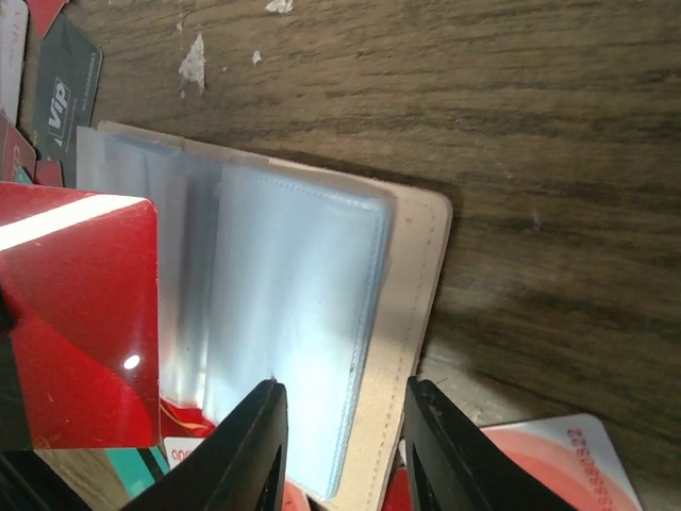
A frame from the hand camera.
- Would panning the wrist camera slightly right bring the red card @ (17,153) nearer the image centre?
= no
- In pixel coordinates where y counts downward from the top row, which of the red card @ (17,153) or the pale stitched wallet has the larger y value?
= the pale stitched wallet
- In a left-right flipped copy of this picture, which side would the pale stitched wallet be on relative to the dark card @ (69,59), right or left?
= left
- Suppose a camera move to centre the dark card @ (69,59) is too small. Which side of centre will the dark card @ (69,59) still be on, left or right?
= left
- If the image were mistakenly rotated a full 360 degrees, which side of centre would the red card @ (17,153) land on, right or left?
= left
